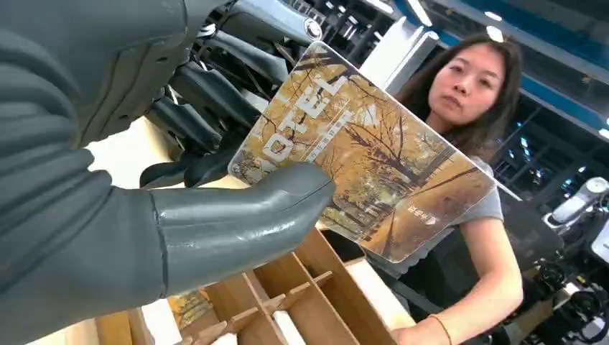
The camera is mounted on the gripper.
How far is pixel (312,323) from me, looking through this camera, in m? Around 0.268 m
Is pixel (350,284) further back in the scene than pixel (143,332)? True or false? True
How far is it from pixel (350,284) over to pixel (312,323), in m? Around 0.047 m
